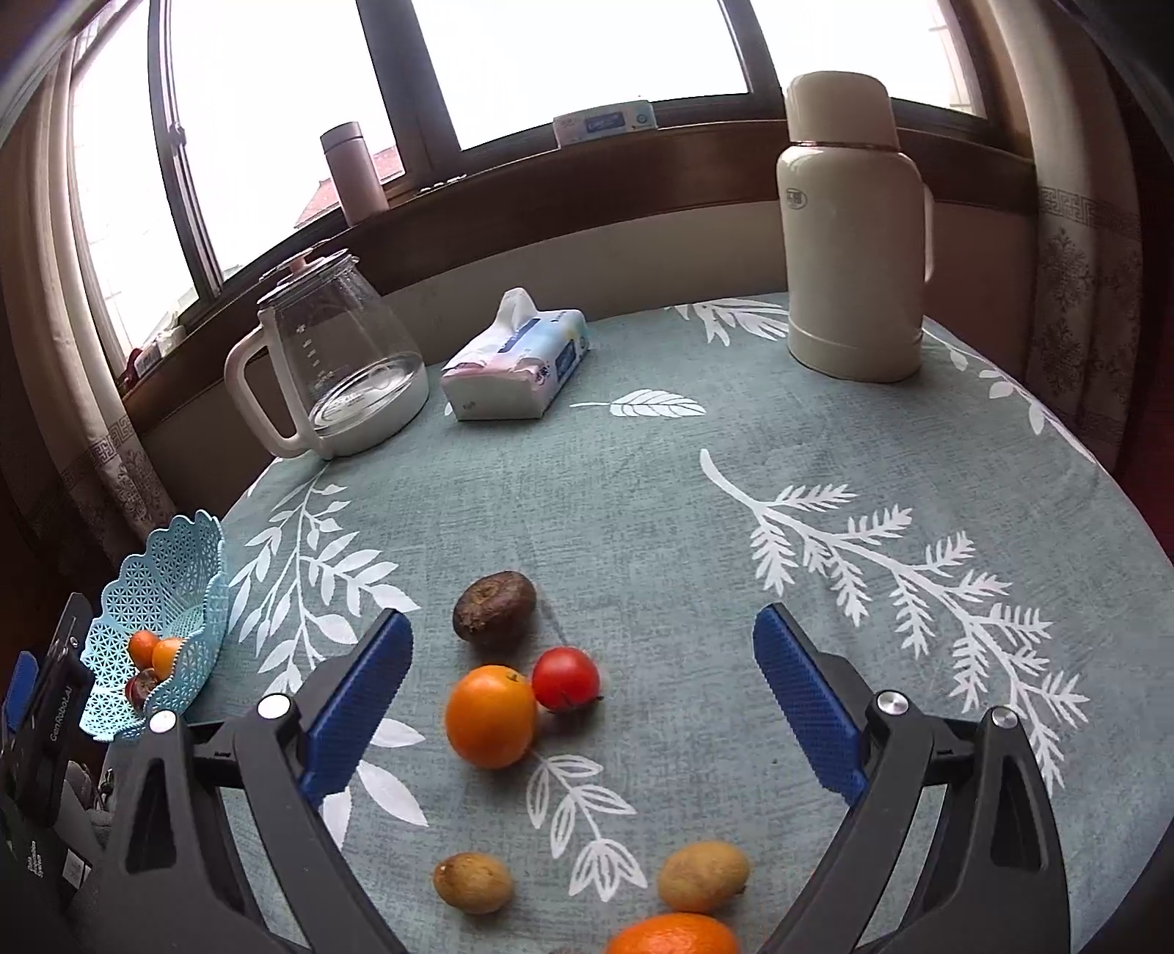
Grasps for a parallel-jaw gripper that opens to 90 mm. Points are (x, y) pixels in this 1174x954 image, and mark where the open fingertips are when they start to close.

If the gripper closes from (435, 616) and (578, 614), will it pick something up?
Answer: Yes

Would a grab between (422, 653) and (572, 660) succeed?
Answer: No

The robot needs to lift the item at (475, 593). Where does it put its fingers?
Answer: [[444, 654], [554, 580]]

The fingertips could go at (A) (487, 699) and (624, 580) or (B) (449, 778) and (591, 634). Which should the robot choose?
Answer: B

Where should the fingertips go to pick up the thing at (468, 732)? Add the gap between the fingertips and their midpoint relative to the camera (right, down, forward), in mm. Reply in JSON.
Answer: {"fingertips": [[453, 771], [597, 644]], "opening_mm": 82, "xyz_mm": [-23, 91, 166]}

